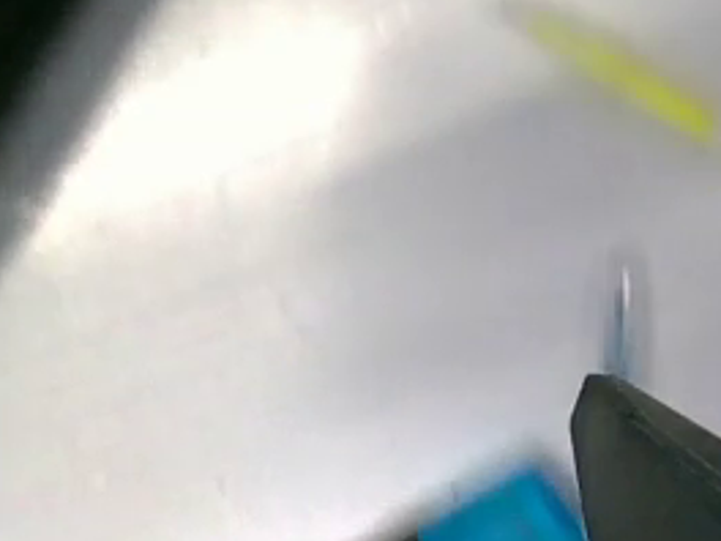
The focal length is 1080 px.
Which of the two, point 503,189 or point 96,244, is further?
point 96,244

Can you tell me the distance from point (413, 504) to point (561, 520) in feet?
0.123

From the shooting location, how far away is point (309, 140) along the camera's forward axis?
0.252 metres

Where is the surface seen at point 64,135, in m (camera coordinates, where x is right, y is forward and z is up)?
(-0.073, 0.262, 0.033)

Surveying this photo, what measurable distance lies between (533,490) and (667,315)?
5.1cm

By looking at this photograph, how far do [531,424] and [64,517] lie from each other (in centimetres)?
12.8

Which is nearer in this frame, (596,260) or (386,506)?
(596,260)

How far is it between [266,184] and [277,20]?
0.038m

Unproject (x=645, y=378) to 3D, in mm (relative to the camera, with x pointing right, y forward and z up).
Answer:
(66, 252, -25)

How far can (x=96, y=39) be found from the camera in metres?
0.255

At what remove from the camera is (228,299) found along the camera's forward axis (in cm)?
26.5

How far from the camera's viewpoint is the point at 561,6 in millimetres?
236

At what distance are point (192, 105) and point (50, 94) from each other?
37 millimetres

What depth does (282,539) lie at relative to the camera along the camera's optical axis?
27.7 cm

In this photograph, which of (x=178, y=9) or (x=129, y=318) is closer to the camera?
(x=178, y=9)

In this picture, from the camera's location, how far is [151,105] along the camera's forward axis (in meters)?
0.257

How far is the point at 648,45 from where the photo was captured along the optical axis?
23.4cm

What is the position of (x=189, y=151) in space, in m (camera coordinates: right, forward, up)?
(-0.041, 0.258, 0.029)

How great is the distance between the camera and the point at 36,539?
0.953 feet

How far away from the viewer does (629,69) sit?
9.28 inches

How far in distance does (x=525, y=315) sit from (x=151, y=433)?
0.101 m
